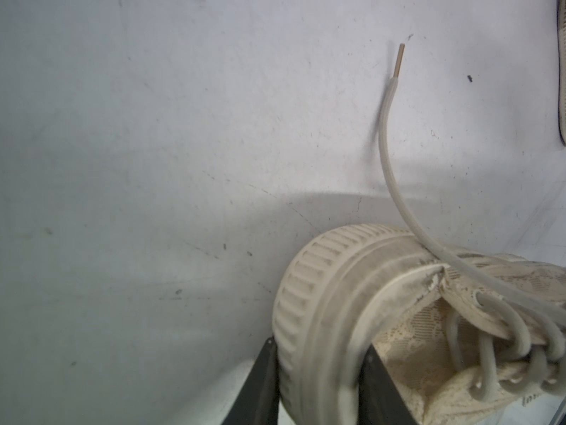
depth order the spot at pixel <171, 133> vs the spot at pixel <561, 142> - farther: spot at pixel <561, 142>
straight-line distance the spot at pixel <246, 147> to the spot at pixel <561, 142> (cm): 50.8
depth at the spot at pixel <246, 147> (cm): 9.5
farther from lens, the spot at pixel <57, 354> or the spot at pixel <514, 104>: spot at pixel <514, 104>
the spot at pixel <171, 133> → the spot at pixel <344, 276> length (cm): 7.3
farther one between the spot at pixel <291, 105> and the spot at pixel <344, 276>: spot at pixel <291, 105>
